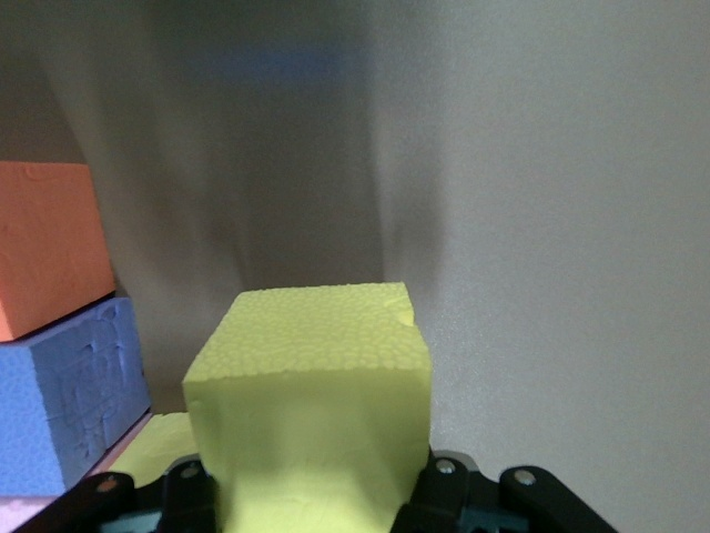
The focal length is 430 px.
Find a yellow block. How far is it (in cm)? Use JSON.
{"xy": [306, 389], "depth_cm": 10.1}
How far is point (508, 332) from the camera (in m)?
0.204
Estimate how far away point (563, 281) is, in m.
0.198
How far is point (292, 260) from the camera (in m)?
0.199
